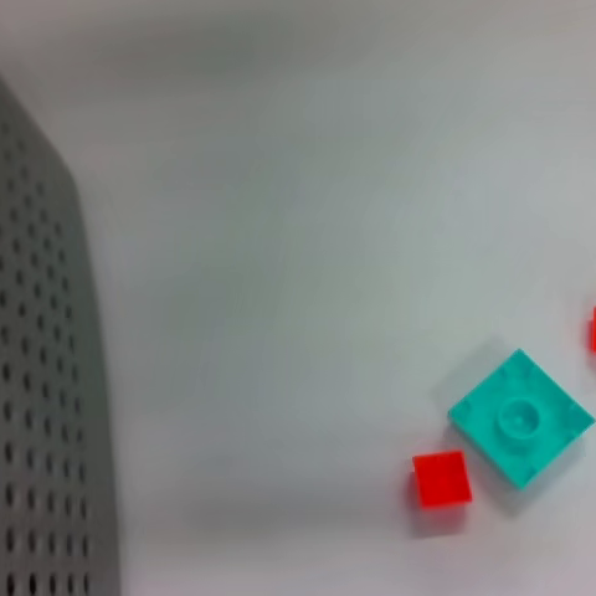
Suppose a gap were cut just big enough for the red block @ (442, 477) to drop through. Could the teal block @ (517, 416) be dropped through it? No
If a slot were cut just big enough for the red block @ (442, 477) to pass through lying flat, could the teal block @ (517, 416) also pass through it? No
Suppose the teal block @ (517, 416) gets nudged to the left in the picture; would it end up more centred? Yes
After turning this image 90 degrees to the right, is the red block @ (442, 477) in the bottom or top half? Bottom
